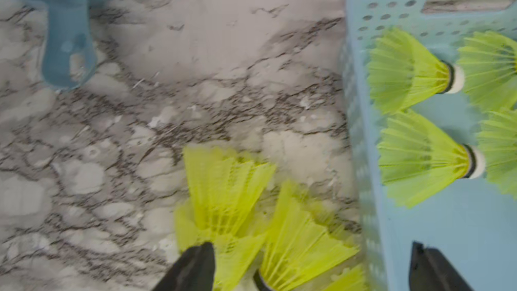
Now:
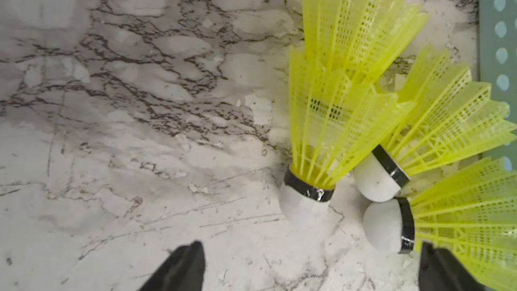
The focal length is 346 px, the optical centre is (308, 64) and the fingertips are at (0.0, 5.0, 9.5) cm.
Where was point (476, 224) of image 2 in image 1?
out of view
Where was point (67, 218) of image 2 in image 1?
out of view
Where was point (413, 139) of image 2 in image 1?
[276, 262]
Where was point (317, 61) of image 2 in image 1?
[194, 211]
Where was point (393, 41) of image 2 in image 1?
[252, 190]
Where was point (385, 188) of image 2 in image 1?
out of view
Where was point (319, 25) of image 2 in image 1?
[198, 188]
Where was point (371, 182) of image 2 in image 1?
out of view
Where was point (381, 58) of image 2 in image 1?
[246, 203]
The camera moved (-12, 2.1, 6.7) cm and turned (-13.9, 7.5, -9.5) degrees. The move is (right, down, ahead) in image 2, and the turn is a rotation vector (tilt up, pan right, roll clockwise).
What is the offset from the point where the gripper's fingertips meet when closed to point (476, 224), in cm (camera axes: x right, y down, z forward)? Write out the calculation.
Match in image 1: out of view, so can't triangulate
Estimated depth ≈ 17.2 cm
Right of the camera ≈ 8.4 cm
Down from the camera ≈ 7.4 cm
Offset = (right, down, depth) − fingertips = (8.4, 7.4, 17.2) − (0.0, 5.0, 9.5) = (8.4, 2.4, 7.7) cm
Between the fingers? no
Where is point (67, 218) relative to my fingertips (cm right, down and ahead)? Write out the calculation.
Match in image 1: out of view, so can't triangulate
Estimated depth ≈ 15.9 cm
Right of the camera ≈ -11.1 cm
Down from the camera ≈ 6.6 cm
Offset = (right, down, depth) − fingertips = (-11.1, 6.6, 15.9) − (0.0, 5.0, 9.5) = (-11.1, 1.6, 6.4) cm
Between the fingers? no
